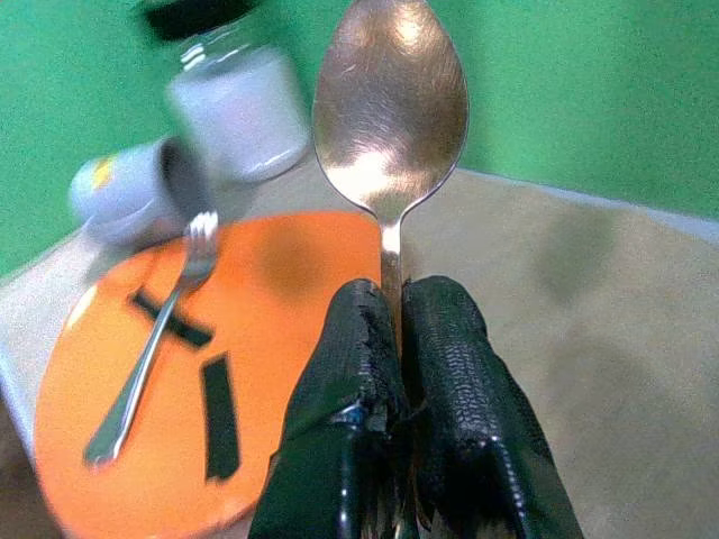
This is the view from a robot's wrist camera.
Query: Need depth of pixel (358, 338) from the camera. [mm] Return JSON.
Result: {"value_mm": 70}
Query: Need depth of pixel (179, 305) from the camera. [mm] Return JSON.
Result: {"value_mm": 310}
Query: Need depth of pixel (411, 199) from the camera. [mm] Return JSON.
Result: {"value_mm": 113}
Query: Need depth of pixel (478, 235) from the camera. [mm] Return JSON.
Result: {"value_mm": 306}
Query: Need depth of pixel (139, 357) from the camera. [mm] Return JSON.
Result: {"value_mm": 274}
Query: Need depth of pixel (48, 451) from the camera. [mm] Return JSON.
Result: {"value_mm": 233}
